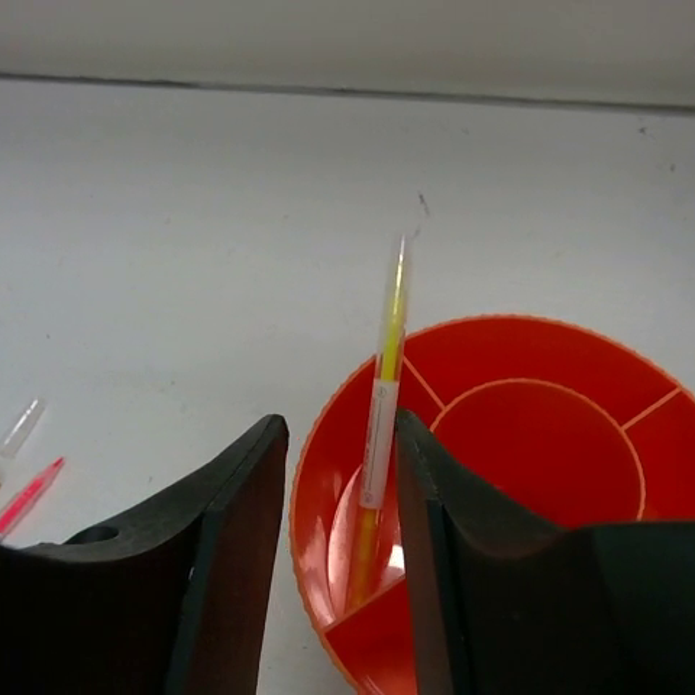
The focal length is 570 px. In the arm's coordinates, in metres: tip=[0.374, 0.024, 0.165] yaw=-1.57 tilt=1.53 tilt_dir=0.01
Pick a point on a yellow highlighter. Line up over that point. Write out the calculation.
Yellow highlighter: at (384, 394)
Going straight down, the gripper lands at: (365, 532)
Offset right in the image ≈ 0.010 m
Offset up in the image ≈ 0.038 m
Image right, in the arm's axes = (cos(yaw), sin(yaw)) = (cos(-1.57), sin(-1.57)) = (0.001, -1.000)
Image up, in the arm's axes = (-sin(yaw), cos(yaw)) = (1.000, 0.001)
Move = offset right · image right + offset up · image up = 0.010 · (0.001, -1.000) + 0.038 · (1.000, 0.001) = (0.038, -0.010) m
New position = tip + move = (0.374, 0.024) + (0.038, -0.010) = (0.412, 0.014) m
Distance to move = √(0.038² + (-0.010)²) = 0.039 m
Lined up already (within 0.02 m)? 0.039 ≥ 0.02, so no
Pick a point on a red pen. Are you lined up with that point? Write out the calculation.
Red pen: at (18, 507)
Going straight down, the gripper lands at: (365, 532)
Offset right in the image ≈ -0.186 m
Offset up in the image ≈ 0.041 m
Image right, in the arm's axes = (cos(yaw), sin(yaw)) = (cos(-1.57), sin(-1.57)) = (0.001, -1.000)
Image up, in the arm's axes = (-sin(yaw), cos(yaw)) = (1.000, 0.001)
Move = offset right · image right + offset up · image up = -0.186 · (0.001, -1.000) + 0.041 · (1.000, 0.001) = (0.041, 0.186) m
New position = tip + move = (0.374, 0.024) + (0.041, 0.186) = (0.415, 0.210) m
Distance to move = √(0.041² + 0.186²) = 0.190 m
Lined up (within 0.02 m)? 0.190 ≥ 0.02, so no
